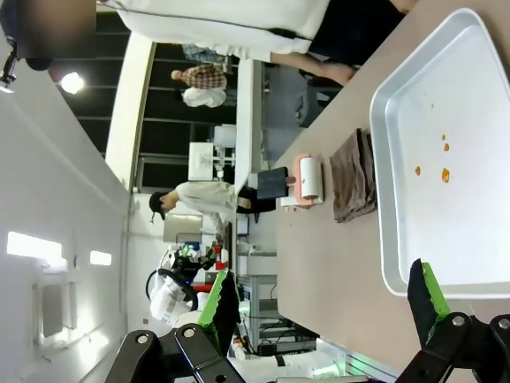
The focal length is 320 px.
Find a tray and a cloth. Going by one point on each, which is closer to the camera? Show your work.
Tray: at (474, 225), depth ≈ 32.9 cm
Cloth: at (353, 159), depth ≈ 64.0 cm
Depths: 32.9 < 64.0
Closer: tray
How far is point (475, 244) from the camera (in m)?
0.322
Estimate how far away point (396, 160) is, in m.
0.509
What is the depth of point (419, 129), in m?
0.451
